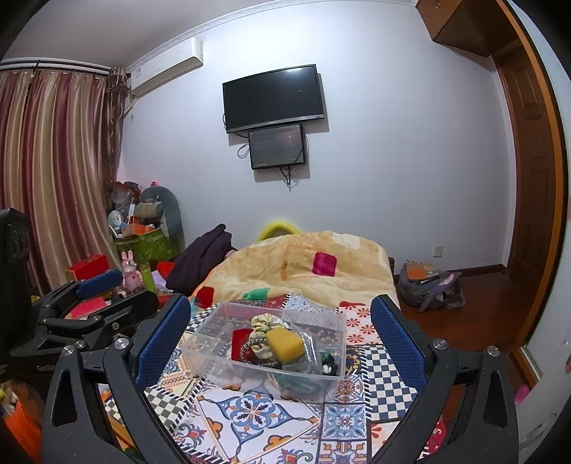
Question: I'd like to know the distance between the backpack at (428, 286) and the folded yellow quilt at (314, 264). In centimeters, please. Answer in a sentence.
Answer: I'd say 91.3 centimeters.

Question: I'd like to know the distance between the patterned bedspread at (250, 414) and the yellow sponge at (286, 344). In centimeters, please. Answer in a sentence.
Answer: I'd say 13.4 centimeters.

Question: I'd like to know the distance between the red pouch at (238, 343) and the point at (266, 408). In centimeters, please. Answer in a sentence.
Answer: I'd say 12.6 centimeters.

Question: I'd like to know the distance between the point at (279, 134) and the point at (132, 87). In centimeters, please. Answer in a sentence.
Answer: I'd say 170.5 centimeters.

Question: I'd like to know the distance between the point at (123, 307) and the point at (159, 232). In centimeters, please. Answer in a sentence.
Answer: I'd say 181.5 centimeters.

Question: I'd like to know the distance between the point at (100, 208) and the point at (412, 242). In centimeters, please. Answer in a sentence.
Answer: I'd say 263.0 centimeters.

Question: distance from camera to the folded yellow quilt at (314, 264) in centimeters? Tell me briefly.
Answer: Depth: 79.6 centimeters.

